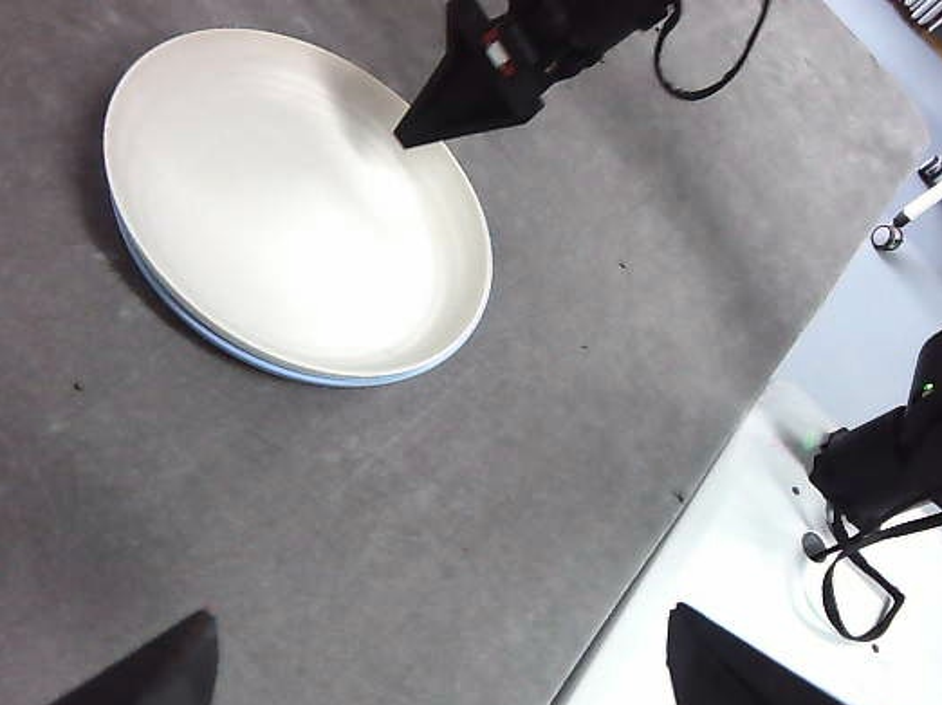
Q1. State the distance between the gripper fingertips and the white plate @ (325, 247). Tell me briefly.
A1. Estimated at 0.350 m.

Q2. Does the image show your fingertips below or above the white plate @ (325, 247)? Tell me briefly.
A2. The fingertips appear below the white plate @ (325, 247) in the image.

